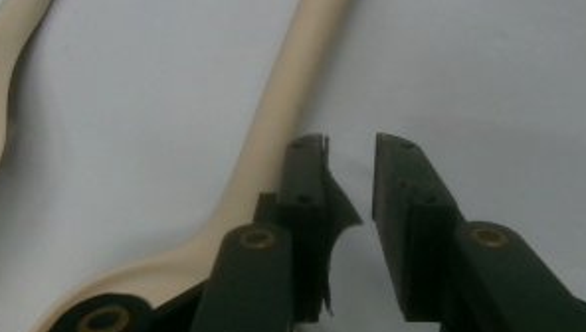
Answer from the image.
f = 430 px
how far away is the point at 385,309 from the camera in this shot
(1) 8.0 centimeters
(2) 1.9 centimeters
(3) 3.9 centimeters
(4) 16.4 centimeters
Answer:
4
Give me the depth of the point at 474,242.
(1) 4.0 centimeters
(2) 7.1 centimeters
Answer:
2
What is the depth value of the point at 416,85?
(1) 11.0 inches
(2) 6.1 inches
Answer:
2
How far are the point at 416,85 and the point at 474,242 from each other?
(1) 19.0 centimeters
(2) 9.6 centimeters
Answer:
2
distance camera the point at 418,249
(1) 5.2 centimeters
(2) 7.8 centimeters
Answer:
2
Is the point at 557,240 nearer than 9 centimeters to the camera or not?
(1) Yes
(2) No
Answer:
2
